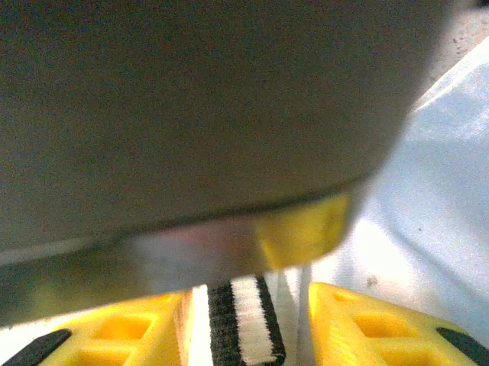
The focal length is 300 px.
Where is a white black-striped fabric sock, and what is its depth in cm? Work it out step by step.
Position in the image: (245, 331)
Endpoints: (210, 324), (275, 320)
Span in the image = sqrt((275 - 210)**2 + (324 - 320)**2) = 65 px
Actual span ~ 2.3 cm
Distance = focal length * actual span / span in the image = 300 * 2.3 / 65 = 10.6 cm
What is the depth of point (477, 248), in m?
0.108
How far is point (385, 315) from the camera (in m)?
0.069
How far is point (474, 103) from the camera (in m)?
0.137
